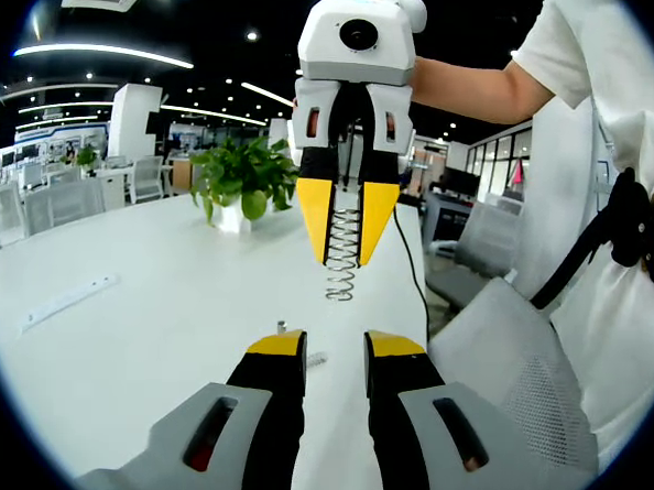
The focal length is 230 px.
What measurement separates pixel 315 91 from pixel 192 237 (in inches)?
24.37

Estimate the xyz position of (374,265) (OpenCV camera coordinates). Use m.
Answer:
(0.128, 0.057, 0.615)

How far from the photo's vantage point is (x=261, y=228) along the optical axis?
0.766 metres

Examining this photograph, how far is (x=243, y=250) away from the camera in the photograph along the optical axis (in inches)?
23.00

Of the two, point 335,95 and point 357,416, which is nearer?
point 335,95

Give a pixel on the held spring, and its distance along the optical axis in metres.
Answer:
(342,257), 0.131 metres

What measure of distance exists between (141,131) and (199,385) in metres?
6.231

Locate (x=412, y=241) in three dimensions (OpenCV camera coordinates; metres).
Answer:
(0.327, -0.011, 0.852)

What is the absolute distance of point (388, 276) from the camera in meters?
0.564

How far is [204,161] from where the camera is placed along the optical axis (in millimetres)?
659

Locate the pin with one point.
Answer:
(281,328)

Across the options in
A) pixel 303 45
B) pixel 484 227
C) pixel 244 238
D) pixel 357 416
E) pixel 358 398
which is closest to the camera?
pixel 303 45

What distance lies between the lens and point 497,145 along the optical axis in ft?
12.175

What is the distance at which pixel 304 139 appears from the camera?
13.0 cm

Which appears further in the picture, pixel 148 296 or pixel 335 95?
pixel 148 296

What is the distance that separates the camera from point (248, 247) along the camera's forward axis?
0.610 metres

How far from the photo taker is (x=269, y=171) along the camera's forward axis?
599 millimetres

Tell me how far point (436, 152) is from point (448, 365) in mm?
6537

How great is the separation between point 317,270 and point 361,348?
0.254m
